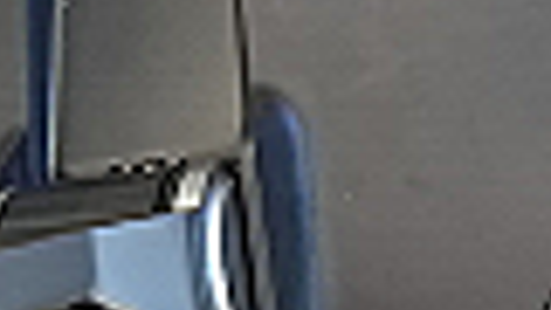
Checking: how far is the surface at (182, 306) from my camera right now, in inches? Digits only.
13.2
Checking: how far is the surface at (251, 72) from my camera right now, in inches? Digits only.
17.0
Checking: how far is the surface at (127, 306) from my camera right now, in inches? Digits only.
12.0
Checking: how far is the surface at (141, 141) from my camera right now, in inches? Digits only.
19.3
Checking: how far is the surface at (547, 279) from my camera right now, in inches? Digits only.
14.8
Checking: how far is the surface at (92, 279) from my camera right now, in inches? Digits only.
10.8
